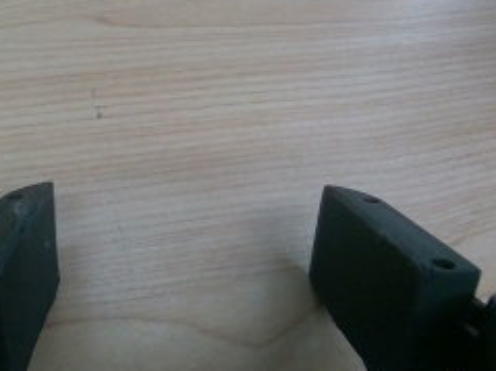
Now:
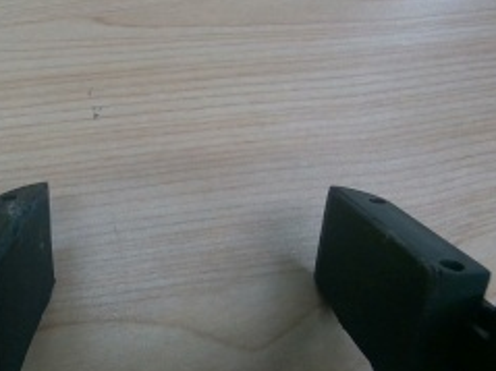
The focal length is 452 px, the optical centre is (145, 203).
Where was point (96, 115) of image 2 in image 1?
[99, 114]
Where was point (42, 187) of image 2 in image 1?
[47, 186]
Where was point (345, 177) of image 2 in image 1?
[347, 175]
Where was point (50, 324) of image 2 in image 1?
[56, 322]
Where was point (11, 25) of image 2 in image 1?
[14, 26]
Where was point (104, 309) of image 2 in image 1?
[109, 307]
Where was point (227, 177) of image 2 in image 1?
[230, 175]
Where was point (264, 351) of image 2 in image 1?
[268, 348]
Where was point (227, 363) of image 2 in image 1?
[231, 360]
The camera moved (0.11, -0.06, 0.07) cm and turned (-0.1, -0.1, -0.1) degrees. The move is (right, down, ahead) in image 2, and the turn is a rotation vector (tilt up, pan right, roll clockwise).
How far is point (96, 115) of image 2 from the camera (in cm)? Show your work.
Same point in image 1: (99, 114)
Lens distortion: small
With the camera's turn undone = (99, 114) rotated by (0.1, 0.1, 0.1) degrees = (100, 113)
Disparity in x = 100 - 96 = 4 px, too small to triangulate
Depth by eye ~ 12.8 cm
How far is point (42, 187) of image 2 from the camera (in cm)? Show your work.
Same point in image 1: (47, 186)
Lens distortion: small
With the camera's turn undone = (47, 186) rotated by (0.1, 0.1, 0.1) degrees = (48, 185)
Disparity in x = 48 - 42 = 6 px, too small to triangulate
Depth by eye ~ 9.2 cm
